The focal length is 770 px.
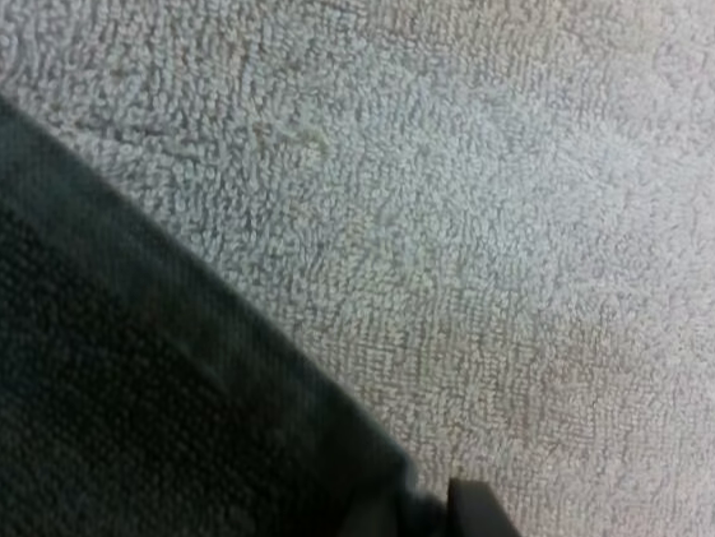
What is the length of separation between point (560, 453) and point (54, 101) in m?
0.146

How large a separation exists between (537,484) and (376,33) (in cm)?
11.9

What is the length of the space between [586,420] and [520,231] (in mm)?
55

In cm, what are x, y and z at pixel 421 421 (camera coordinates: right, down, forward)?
(1.5, 3.6, 18.3)

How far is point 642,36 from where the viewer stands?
0.656 ft

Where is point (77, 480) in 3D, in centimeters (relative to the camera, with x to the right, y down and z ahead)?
(-4.8, 3.6, 13.3)

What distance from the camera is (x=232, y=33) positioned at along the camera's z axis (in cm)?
15.6

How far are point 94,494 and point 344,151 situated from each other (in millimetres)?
84

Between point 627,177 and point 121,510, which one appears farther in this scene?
point 627,177

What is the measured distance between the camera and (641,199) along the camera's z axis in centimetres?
20.4

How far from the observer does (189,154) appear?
15.3cm

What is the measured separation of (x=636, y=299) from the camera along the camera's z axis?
0.679 ft

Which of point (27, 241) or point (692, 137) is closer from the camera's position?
point (27, 241)

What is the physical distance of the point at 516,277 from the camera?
19.0 cm

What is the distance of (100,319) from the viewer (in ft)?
0.448

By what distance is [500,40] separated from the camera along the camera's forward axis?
182 mm

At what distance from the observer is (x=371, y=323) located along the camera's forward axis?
0.574 ft

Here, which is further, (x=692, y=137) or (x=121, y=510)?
(x=692, y=137)

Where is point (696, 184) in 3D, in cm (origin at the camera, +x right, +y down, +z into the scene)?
(9.3, -2.3, 21.2)

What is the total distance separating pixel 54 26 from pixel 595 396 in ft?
0.503

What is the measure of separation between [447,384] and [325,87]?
0.245 ft
